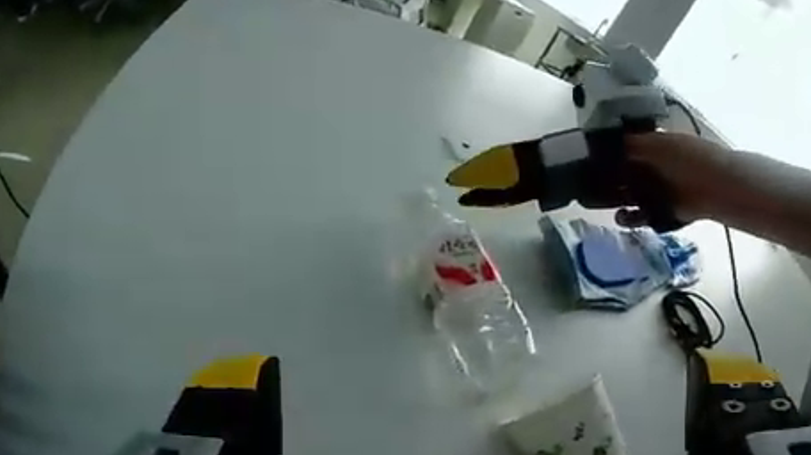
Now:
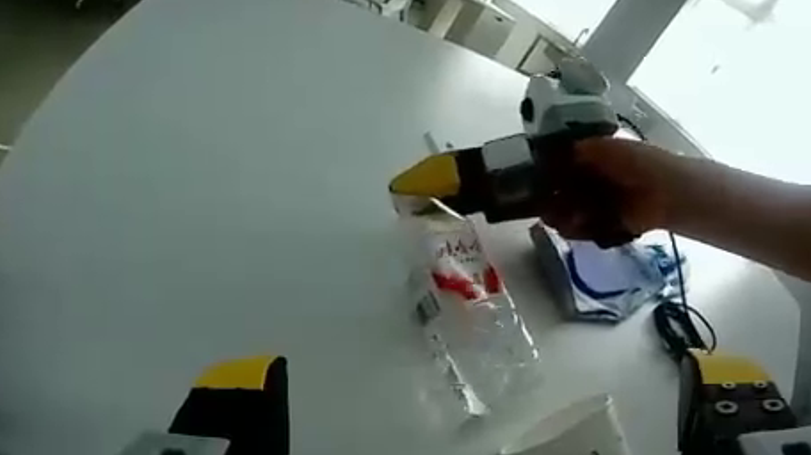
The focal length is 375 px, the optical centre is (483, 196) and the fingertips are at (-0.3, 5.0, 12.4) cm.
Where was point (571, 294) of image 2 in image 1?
[578, 283]
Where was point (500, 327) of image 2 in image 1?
[503, 314]
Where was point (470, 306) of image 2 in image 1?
[472, 295]
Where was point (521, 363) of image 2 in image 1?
[522, 347]
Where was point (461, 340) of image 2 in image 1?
[464, 325]
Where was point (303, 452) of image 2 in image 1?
[301, 442]
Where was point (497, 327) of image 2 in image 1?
[499, 314]
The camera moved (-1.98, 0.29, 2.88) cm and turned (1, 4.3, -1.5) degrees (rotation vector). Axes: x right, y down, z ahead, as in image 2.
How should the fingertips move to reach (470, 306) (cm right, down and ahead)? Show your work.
Match in image 1: (472, 295)
Lens distortion: small
Without the rotation = (472, 295) rotated by (-1, -4.3, 1.5) degrees = (441, 302)
Disparity in x = 441 - 470 = -29 px
Pixels from centre = 441 - 483 = -42 px
Depth = (focal length × move right - pixels from centre × move ahead) / disparity = (375 × (-1.98) - (-42) × 2.88) / (-29) = (-742.5 - (-120.96)) / (-29) = -621.54 / (-29) = 21.4 cm
Right of the camera ≈ -0.8 cm
Down from the camera ≈ 6.5 cm
From the fingertips = (right, down, depth) - fingertips = (-0.8, 6.5, 21.4) - (-0.3, 5.0, 12.4) = (-0.5, 1.5, 9.0) cm
If I closed now, would that point be between the fingertips? no
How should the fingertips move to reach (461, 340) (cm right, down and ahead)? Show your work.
Match in image 1: (464, 325)
Lens distortion: small
Without the rotation = (464, 325) rotated by (-1, -4.3, 1.5) degrees = (432, 332)
Disparity in x = 432 - 461 = -29 px
Pixels from centre = 432 - 483 = -51 px
Depth = (focal length × move right - pixels from centre × move ahead) / disparity = (375 × (-1.98) - (-51) × 2.88) / (-29) = (-742.5 - (-146.88)) / (-29) = -595.62 / (-29) = 20.5 cm
Right of the camera ≈ -1.3 cm
Down from the camera ≈ 8.3 cm
From the fingertips = (right, down, depth) - fingertips = (-1.3, 8.3, 20.5) - (-0.3, 5.0, 12.4) = (-1.0, 3.3, 8.1) cm
If I closed now, would that point be between the fingertips? no
